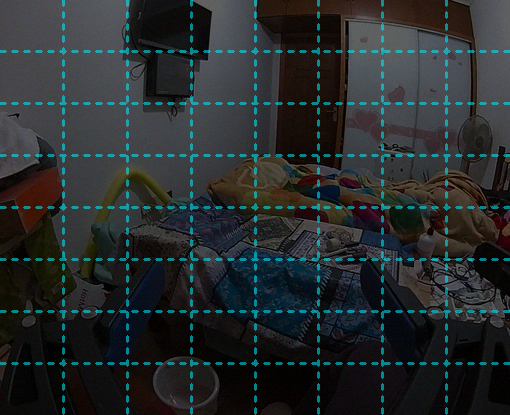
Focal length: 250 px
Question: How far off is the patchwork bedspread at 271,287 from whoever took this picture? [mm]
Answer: 611 mm, roughly.

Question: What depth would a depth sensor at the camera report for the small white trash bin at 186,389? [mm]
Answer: Roughly 641 mm.

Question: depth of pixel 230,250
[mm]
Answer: That's 705 mm.

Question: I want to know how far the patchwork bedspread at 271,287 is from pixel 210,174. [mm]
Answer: 1715 mm or so.

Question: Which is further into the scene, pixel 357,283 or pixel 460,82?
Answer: The farther one is pixel 460,82.

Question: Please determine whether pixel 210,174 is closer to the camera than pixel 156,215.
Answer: no

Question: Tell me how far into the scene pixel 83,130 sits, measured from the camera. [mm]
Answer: It's about 983 mm away.

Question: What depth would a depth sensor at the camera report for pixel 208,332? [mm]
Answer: The camera is 836 mm from pixel 208,332.

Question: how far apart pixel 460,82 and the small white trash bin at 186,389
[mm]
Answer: approx 3227 mm

